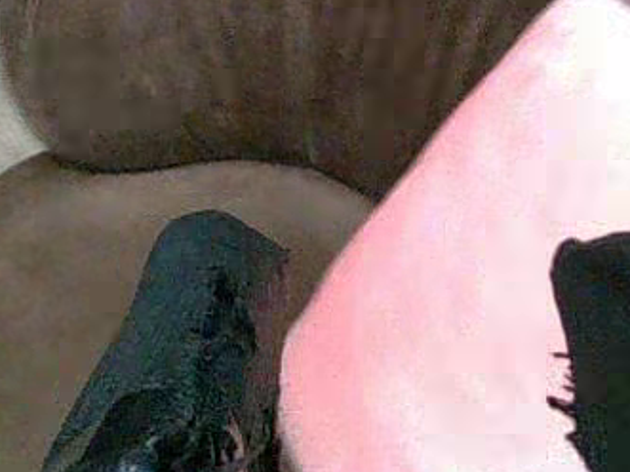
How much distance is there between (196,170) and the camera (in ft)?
2.75

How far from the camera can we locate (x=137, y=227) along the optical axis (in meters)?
0.75

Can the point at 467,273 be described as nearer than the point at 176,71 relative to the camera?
Yes

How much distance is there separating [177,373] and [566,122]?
1.209 feet

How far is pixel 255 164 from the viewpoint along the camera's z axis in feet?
2.79

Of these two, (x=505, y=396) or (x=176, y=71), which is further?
(x=176, y=71)

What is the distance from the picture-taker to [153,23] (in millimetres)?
750

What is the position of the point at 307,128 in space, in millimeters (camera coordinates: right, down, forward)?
(-6, -113, 807)

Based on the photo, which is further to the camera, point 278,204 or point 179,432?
point 278,204

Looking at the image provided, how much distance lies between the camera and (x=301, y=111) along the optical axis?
79.6 cm

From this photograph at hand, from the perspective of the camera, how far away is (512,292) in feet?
1.27

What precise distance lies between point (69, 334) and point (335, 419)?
271 millimetres

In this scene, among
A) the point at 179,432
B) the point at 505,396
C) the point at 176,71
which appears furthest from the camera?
the point at 176,71

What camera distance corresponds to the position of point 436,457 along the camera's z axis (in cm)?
41.4

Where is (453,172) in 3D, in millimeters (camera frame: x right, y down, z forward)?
(83, -37, 451)

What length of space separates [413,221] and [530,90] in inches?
4.06

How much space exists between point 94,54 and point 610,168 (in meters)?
0.54

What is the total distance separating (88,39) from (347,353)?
0.44 meters

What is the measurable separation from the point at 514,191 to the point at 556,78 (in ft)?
0.23

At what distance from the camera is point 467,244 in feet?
1.38

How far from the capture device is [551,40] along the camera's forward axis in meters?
0.45

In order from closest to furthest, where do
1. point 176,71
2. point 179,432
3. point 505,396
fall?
1. point 179,432
2. point 505,396
3. point 176,71

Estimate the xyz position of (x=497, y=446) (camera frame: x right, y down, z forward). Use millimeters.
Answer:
(92, 105, 387)
